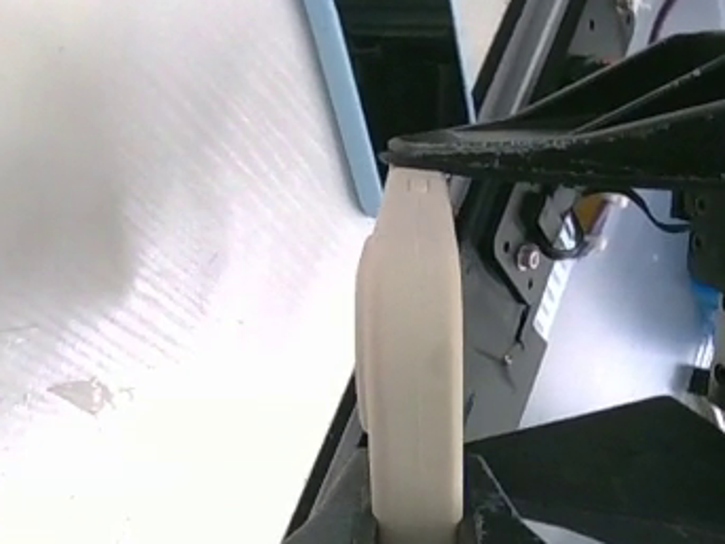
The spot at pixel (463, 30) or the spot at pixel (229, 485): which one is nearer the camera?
The spot at pixel (229, 485).
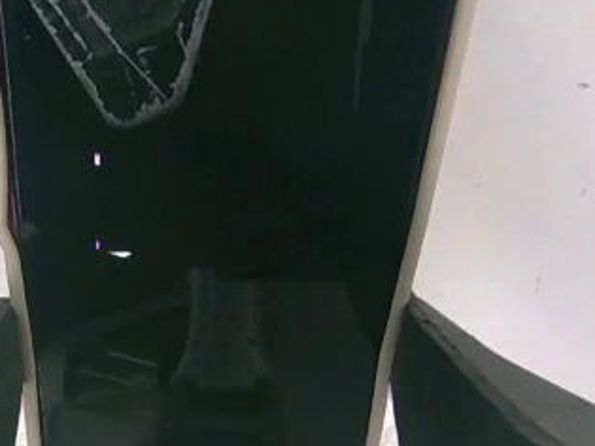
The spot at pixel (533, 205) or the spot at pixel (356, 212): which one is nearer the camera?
The spot at pixel (356, 212).
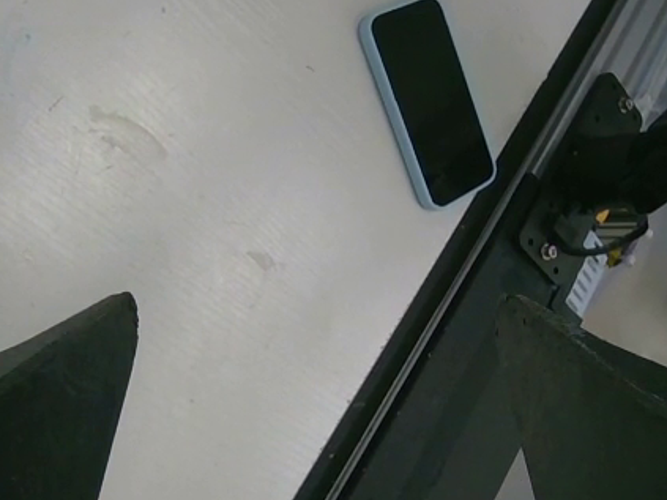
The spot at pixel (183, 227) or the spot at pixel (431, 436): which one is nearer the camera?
The spot at pixel (183, 227).
